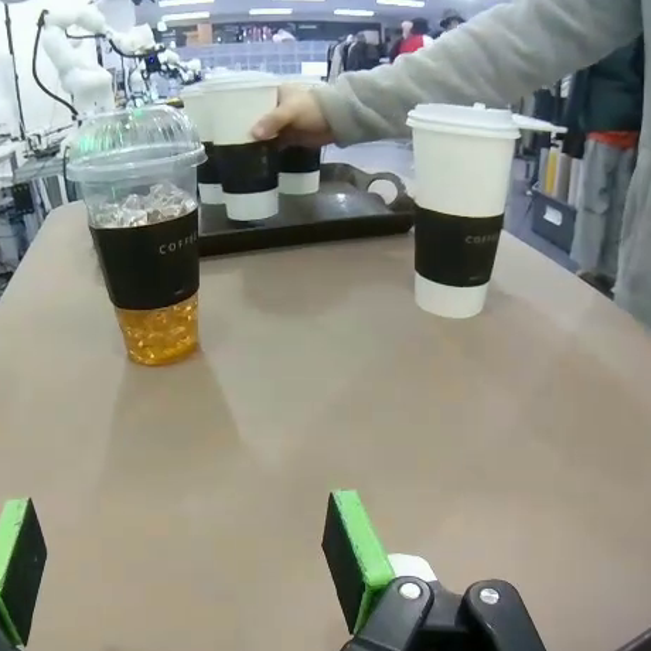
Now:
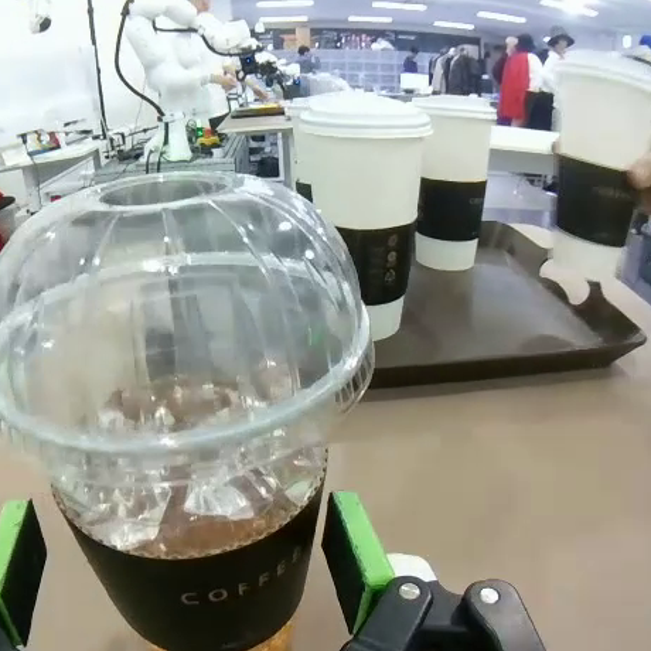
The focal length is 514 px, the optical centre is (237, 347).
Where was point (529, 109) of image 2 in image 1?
hidden
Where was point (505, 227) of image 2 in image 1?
[346, 165]
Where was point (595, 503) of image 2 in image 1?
[378, 285]
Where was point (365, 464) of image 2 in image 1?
[234, 279]
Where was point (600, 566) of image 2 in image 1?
[378, 307]
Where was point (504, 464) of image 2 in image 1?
[319, 273]
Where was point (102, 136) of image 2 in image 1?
[21, 138]
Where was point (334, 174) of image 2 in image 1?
[206, 125]
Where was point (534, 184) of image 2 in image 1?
hidden
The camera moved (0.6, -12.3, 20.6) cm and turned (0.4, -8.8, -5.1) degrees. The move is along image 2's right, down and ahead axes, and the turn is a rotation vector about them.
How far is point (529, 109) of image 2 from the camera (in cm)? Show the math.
Match in image 1: hidden, so can't triangulate
Depth by eye: about 413.6 cm
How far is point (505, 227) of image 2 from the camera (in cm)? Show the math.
Match in image 1: (346, 165)
Lens distortion: too large to triangulate
Depth by eye: about 52.8 cm
